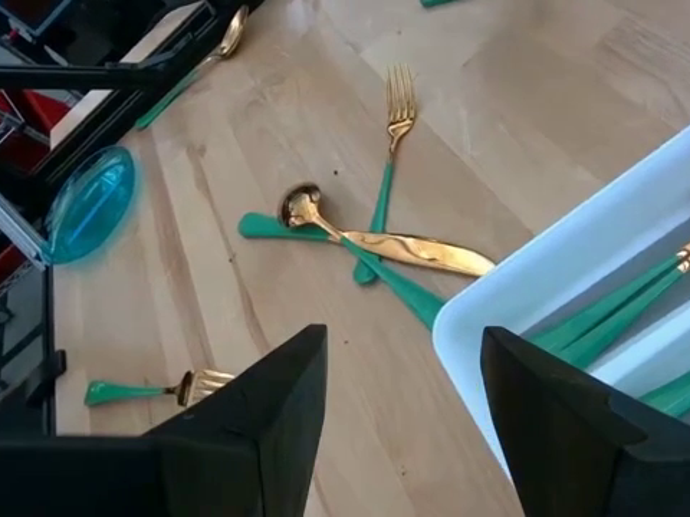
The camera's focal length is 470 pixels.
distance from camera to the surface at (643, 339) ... 191 mm
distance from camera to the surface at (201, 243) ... 426 mm
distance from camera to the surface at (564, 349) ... 227 mm
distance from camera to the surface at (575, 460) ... 67 mm
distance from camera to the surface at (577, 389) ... 71 mm
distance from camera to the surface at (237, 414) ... 63 mm
